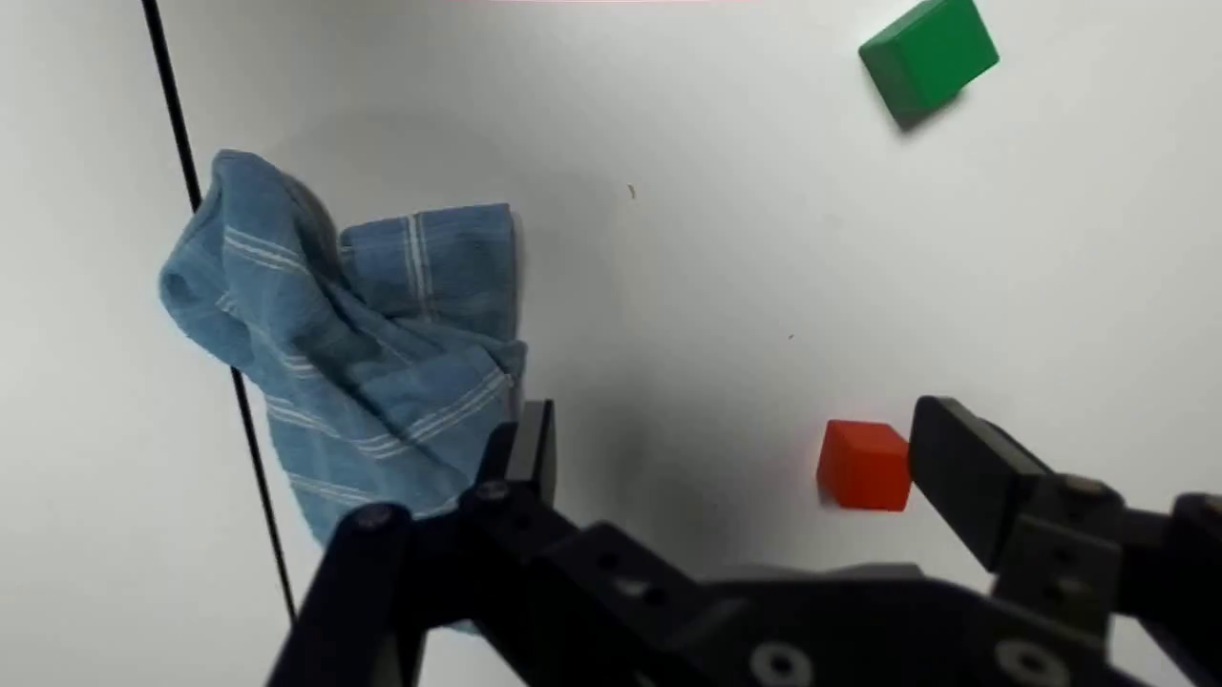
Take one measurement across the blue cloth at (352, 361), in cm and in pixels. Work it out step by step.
True size: about 22.4 cm
Endpoints: (178, 326), (511, 393)
Size in the image = sqrt((511 - 178)^2 + (393 - 326)^2) = 340 px
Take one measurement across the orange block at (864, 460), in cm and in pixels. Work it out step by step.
True size: about 6.3 cm
Endpoints: (861, 508), (868, 423)
Size in the image = sqrt((868 - 861)^2 + (508 - 423)^2) = 85 px
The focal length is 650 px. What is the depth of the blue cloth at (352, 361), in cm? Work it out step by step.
Distance from the camera = focal length * true size / size in the image = 650 * 22.4 / 340 = 42.8 cm
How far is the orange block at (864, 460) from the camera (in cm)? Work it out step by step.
Distance from the camera = focal length * true size / size in the image = 650 * 6.3 / 85 = 48.2 cm
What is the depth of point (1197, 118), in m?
0.455
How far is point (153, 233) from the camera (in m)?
0.447
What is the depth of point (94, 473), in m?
0.495
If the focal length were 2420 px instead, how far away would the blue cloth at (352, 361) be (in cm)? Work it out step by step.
Distance from the camera = focal length * true size / size in the image = 2420 * 22.4 / 340 = 159.4 cm
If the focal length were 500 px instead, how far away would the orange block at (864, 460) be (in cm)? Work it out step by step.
Distance from the camera = focal length * true size / size in the image = 500 * 6.3 / 85 = 37.1 cm
